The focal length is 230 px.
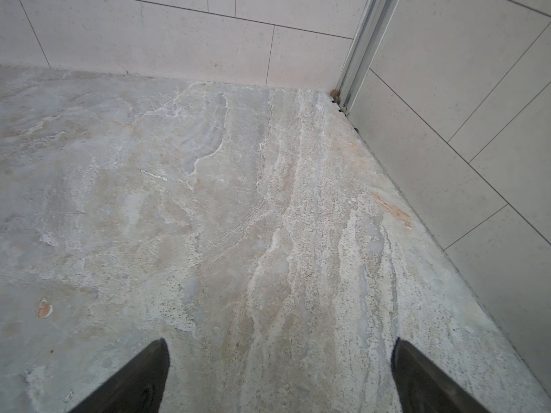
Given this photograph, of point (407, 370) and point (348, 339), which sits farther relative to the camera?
point (348, 339)

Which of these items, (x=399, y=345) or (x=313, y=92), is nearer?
(x=399, y=345)

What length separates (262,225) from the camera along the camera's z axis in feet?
0.72

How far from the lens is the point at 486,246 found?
26.3cm

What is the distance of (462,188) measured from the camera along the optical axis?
0.29 m

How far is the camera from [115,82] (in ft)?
1.05

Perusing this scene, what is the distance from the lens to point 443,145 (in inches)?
12.06

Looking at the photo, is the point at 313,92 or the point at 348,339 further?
the point at 313,92

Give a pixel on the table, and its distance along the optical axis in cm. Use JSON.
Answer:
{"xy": [242, 214], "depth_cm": 22.3}

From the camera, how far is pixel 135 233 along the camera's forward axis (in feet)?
0.62

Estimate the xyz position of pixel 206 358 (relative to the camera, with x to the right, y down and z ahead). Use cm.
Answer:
(-4.5, 9.2, 14.3)

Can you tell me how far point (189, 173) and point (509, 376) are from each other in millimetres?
324

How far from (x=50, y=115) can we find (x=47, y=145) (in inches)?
1.95

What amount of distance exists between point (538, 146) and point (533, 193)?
4.2cm

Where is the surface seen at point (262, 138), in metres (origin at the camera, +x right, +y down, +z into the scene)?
(-0.018, -0.081, 0.307)

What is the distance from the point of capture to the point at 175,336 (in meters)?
0.15

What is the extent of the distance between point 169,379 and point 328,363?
0.10 m

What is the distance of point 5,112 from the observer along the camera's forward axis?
0.807 ft
